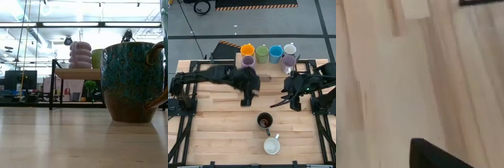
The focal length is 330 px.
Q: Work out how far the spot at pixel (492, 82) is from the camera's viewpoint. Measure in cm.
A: About 52 cm from the camera.
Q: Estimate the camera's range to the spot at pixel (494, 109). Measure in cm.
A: Approximately 51 cm.
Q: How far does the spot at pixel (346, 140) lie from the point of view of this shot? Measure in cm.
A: That's 45 cm.
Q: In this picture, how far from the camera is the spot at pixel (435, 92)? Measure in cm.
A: 50 cm from the camera.
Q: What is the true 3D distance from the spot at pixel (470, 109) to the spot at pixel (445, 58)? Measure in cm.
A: Roughly 9 cm.
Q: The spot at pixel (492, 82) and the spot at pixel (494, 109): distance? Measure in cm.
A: The distance is about 4 cm.
